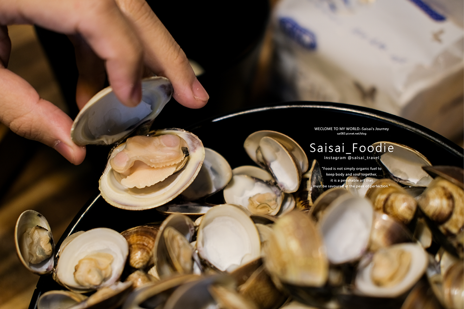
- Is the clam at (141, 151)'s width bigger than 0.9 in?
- Yes
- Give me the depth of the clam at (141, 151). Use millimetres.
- 210 mm
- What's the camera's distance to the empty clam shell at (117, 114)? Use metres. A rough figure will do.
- 0.21 m
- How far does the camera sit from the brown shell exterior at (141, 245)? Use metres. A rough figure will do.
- 0.21 m
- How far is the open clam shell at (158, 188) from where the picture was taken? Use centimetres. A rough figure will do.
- 21 cm
